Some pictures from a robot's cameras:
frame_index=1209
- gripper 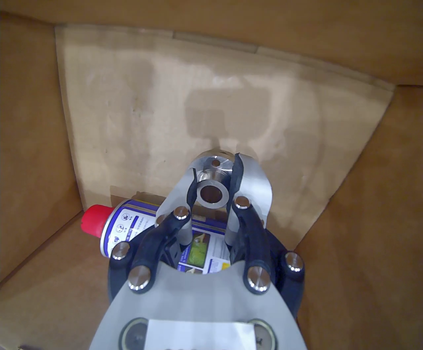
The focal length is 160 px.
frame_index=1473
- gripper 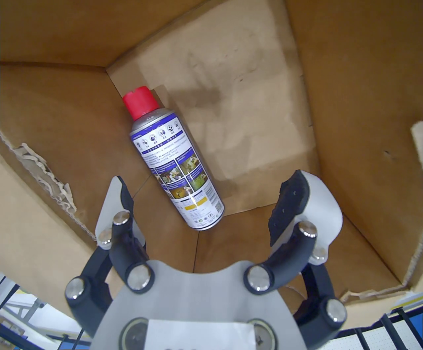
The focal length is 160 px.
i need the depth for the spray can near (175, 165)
18 centimetres

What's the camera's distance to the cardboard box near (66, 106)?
13 centimetres

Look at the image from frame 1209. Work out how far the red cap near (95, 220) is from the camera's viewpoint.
15 centimetres

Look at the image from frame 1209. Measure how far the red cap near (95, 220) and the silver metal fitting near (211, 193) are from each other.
12 centimetres

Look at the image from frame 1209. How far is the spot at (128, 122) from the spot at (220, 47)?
11 centimetres

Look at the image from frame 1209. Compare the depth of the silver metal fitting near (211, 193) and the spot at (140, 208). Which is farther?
the spot at (140, 208)

